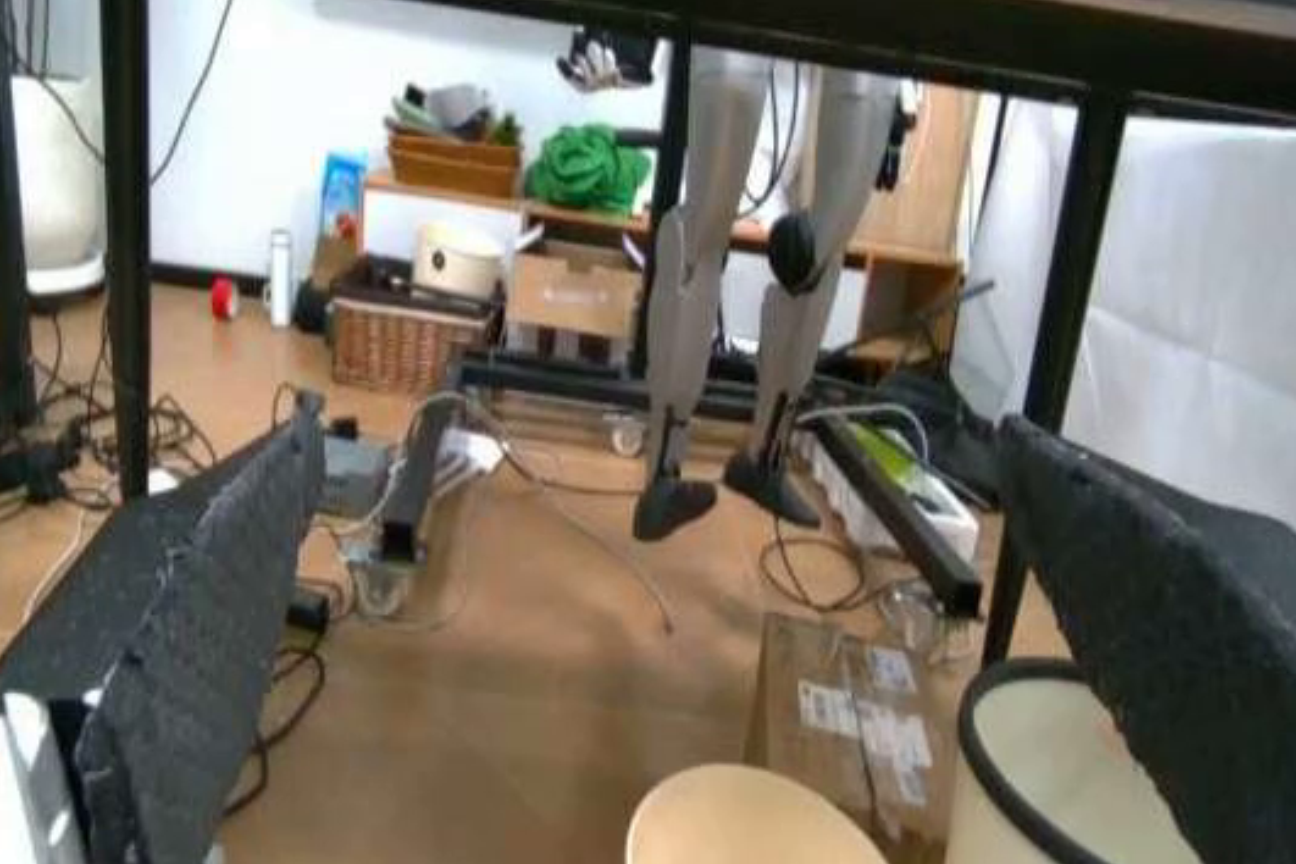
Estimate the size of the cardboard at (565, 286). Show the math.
Physical size ≈ 32.6 cm
Edges: (513, 280), (634, 296)
Size in pixels = √((634 - 513)² + (296 - 280)²) = 122 px
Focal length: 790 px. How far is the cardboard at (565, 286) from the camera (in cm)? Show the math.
Depth = focal length × physical size / size in pixels = 790 × 32.6 / 122 = 211.1 cm
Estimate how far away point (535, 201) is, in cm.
234.4
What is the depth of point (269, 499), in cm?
10.4
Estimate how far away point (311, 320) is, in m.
2.472
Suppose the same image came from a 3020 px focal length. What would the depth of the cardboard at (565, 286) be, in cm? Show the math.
Depth = focal length × physical size / size in pixels = 3020 × 32.6 / 122 = 807.0 cm
